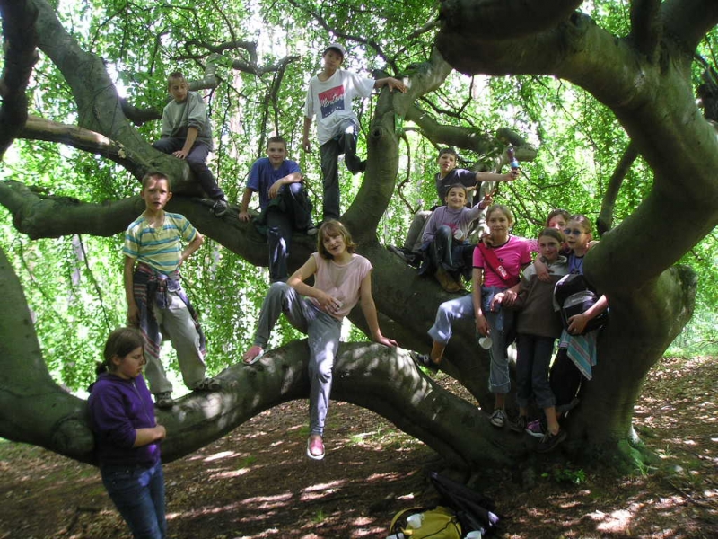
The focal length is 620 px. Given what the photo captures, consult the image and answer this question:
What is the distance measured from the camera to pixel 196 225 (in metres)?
5.28

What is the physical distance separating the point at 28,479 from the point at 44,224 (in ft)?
12.1

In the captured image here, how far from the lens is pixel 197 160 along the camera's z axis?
5.16 metres

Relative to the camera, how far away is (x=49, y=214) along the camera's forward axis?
17.2ft

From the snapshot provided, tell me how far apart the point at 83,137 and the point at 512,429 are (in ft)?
11.6

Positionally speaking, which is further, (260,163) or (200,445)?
(260,163)

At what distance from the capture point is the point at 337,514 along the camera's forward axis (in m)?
4.10

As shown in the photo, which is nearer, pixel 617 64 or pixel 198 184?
pixel 617 64

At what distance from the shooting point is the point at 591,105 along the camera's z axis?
7.61m

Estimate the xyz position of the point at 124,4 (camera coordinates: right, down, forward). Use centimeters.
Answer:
(-222, -251, 586)

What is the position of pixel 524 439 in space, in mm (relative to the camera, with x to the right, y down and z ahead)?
(1058, 1087, 3957)

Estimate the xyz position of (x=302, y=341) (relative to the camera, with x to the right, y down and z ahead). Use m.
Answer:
(-0.34, 0.44, 3.76)

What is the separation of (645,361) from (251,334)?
490 centimetres

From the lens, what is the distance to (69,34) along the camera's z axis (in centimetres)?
576

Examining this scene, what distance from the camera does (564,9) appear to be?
1684mm

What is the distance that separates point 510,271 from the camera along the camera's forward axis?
3.86m

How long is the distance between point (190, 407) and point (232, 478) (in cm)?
244

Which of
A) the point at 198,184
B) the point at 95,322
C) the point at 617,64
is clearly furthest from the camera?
the point at 95,322

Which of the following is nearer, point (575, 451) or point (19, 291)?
point (19, 291)

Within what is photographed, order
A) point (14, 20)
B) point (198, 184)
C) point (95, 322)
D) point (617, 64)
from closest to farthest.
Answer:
1. point (617, 64)
2. point (14, 20)
3. point (198, 184)
4. point (95, 322)

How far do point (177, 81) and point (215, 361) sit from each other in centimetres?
335

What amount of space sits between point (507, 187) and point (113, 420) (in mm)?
6164

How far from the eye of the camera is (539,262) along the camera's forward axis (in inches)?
146
